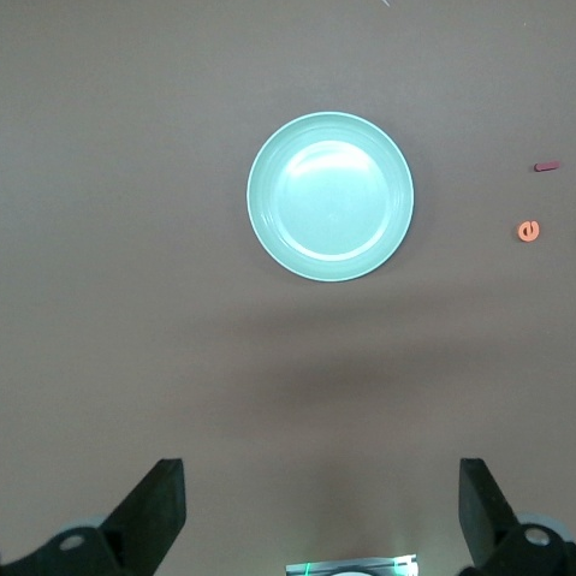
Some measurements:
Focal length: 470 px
the green plate seen at (331, 182) - width = 7.7in
